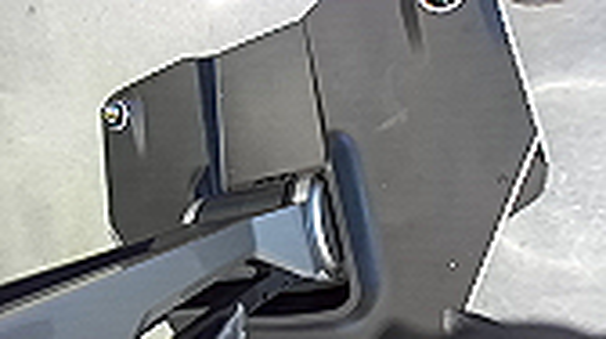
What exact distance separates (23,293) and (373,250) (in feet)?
1.025

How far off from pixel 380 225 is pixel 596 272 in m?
0.463

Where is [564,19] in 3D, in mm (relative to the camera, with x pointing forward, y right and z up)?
(558, 450, 258)

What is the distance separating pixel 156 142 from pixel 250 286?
0.351 metres

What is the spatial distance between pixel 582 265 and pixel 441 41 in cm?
49.3

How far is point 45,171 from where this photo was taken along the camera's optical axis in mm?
1040

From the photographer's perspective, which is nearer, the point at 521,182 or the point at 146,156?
the point at 521,182

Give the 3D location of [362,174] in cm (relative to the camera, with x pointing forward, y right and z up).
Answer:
(39.3, 7.3, -0.7)

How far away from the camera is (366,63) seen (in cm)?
41.2

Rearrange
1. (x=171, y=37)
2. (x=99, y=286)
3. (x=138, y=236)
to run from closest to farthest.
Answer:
(x=99, y=286) → (x=138, y=236) → (x=171, y=37)

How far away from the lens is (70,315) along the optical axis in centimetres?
14.8

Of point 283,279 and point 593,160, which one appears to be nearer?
point 283,279

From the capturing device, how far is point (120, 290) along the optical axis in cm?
16.3

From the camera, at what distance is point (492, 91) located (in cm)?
36.0

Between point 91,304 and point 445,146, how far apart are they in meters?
0.353

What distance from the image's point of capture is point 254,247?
10.30 inches

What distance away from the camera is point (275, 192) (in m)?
0.359

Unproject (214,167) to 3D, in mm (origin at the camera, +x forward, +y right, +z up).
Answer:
(507, -136, 3)

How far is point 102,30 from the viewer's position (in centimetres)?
92.8

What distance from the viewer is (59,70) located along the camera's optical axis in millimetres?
994

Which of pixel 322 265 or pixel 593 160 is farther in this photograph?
pixel 593 160

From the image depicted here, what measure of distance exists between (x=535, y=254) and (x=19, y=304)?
719mm

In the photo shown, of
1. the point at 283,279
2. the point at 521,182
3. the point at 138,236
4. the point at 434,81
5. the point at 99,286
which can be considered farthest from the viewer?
the point at 138,236
